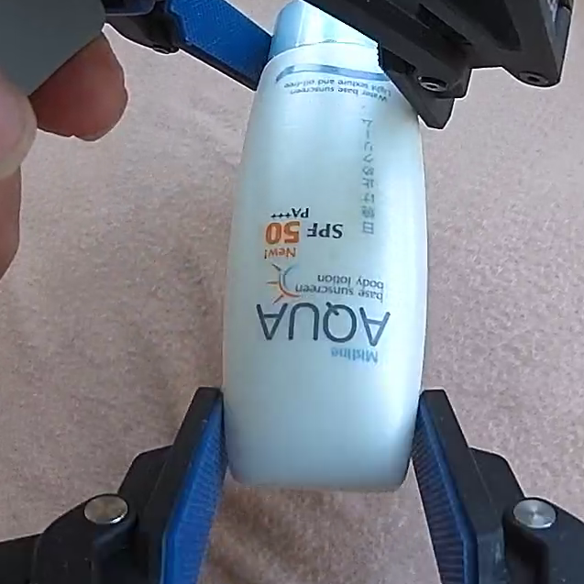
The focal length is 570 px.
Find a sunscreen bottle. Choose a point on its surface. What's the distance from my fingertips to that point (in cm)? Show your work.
Where the fingertips would meet: at (320, 405), depth ~ 12.9 cm
Sunscreen bottle: at (327, 283), depth ~ 12.8 cm
Ahead = object depth - fingertip depth = 12.8 - 12.9 = -0.1 cm
Right of the fingertips ~ 0.2 cm
Down from the fingertips ~ -2.9 cm
Total distance = sqrt(ahead**2 + right**2 + down**2) = sqrt((-0.1)**2 + 0.2**2 + (-2.9)**2) = 2.9 cm
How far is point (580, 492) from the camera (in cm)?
17.4
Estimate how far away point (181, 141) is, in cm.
29.3
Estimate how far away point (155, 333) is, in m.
0.22
